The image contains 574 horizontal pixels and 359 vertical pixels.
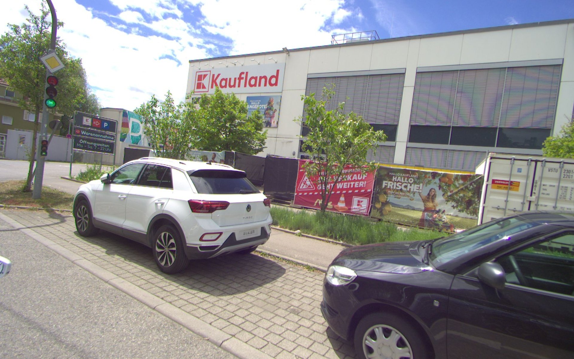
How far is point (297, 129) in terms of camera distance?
23.4 m

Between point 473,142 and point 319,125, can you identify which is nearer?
point 319,125

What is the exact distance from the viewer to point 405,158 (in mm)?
19481

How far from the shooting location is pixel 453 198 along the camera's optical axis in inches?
397

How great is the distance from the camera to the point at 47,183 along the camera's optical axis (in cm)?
1251

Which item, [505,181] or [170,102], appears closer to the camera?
[505,181]

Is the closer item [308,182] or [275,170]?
[308,182]

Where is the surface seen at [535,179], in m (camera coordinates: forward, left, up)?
(8.98, -7.52, 0.22)

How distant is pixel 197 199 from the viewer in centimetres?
398

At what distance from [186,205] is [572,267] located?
14.1 feet

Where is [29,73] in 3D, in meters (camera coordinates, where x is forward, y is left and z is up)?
(8.65, 7.59, 3.22)

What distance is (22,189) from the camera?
9973mm

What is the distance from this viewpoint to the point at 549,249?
78.8 inches

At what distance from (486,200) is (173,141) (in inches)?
464

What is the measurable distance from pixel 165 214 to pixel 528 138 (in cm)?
1981

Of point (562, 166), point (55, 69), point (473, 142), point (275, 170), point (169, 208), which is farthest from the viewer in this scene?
point (473, 142)

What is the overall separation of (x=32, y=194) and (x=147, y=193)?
7.28m

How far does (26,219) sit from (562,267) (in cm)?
899

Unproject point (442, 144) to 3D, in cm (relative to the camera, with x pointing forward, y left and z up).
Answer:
(1844, -961, 260)

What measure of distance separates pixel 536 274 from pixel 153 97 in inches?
527

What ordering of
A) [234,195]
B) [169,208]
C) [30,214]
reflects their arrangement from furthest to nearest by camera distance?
[30,214]
[234,195]
[169,208]

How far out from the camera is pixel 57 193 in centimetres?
1000

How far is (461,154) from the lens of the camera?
1796 cm
